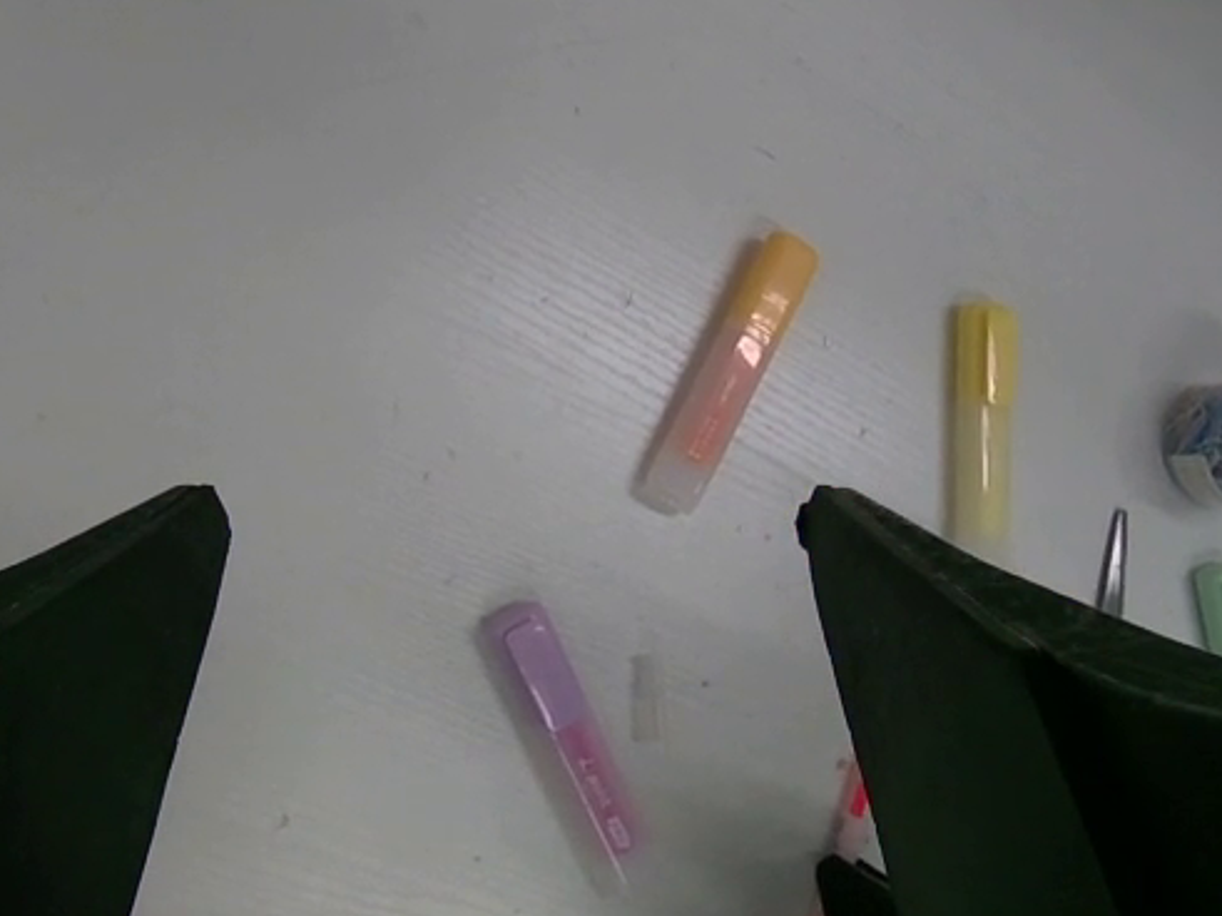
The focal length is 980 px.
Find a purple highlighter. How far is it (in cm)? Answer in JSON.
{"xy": [521, 633], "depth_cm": 34.7}
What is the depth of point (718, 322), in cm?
38.9
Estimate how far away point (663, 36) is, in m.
0.390
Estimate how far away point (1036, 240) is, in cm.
43.7
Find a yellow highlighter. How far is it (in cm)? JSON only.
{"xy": [984, 324], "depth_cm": 40.9}
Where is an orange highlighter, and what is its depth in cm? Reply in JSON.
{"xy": [770, 297], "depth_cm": 38.0}
